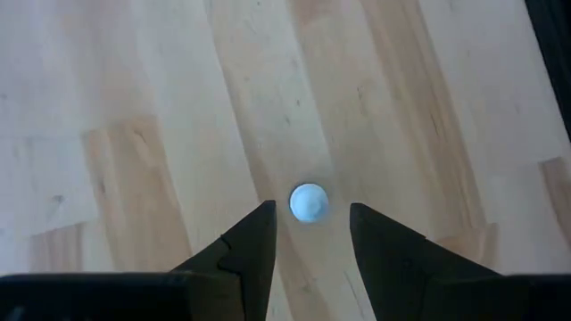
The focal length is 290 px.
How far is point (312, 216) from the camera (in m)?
0.132
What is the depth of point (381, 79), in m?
0.168
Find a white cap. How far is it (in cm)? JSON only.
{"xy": [308, 199], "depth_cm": 13.1}
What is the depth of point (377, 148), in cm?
16.6
